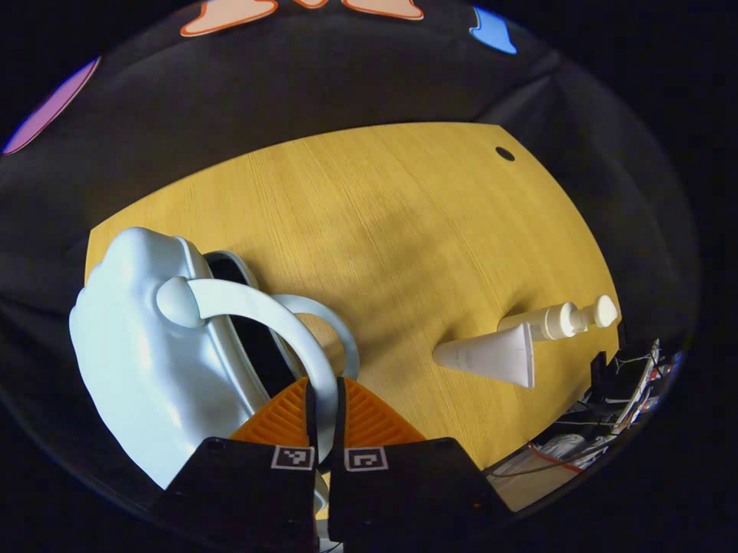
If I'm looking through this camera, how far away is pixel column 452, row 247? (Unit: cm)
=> 29.7 cm from the camera.
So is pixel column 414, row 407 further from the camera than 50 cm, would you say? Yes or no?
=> no
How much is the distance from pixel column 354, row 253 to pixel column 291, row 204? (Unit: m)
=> ~0.109 m
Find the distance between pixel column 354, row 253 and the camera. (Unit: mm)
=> Approximately 275 mm.
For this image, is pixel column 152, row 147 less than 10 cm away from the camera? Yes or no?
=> no
